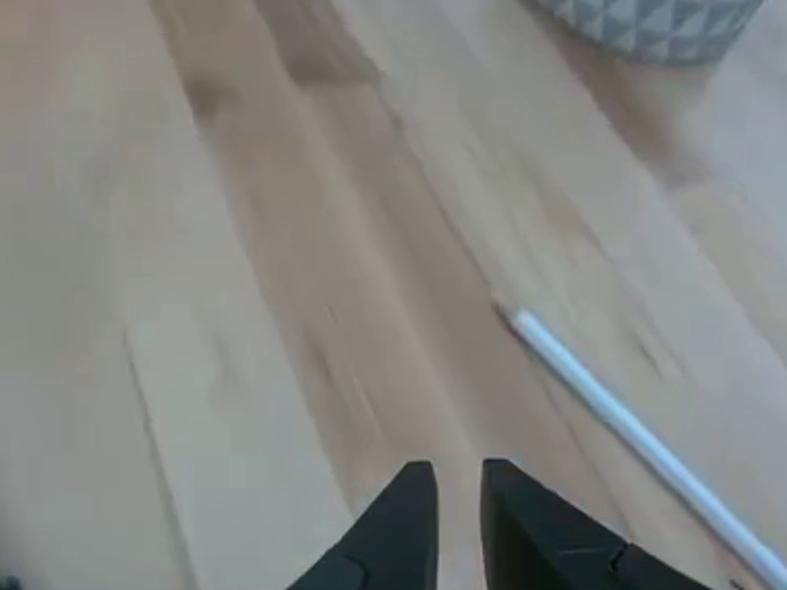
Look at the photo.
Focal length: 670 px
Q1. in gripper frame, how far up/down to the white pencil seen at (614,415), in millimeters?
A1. The up/down offset of the white pencil seen at (614,415) from the tool axis, in the end effector's frame, is 34 millimeters down.

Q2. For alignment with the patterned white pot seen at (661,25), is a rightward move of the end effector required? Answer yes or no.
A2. yes

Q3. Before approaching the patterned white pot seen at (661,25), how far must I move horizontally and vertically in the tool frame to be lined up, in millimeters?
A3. It's 112 millimeters to the right and 95 millimeters up.

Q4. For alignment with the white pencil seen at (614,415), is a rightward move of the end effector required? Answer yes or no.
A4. yes

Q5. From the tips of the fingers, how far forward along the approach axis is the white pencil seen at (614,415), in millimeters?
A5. Around 101 millimeters to go.

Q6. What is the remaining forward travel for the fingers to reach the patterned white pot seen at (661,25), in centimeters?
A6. Roughly 25 centimeters ahead of the tips.

